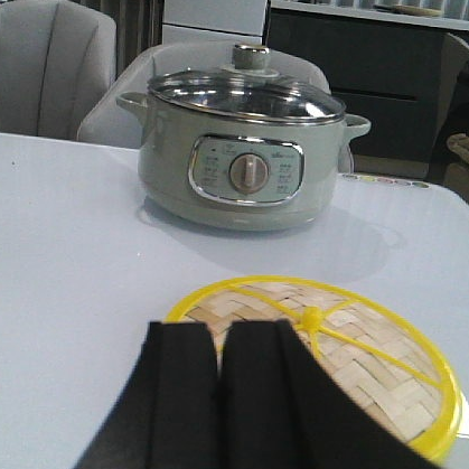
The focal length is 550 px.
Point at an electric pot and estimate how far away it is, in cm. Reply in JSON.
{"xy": [243, 147], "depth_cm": 56.2}
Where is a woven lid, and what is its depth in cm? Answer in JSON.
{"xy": [372, 352], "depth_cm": 39.1}
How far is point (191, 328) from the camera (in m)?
0.116
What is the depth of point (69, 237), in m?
0.579
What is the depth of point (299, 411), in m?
0.086
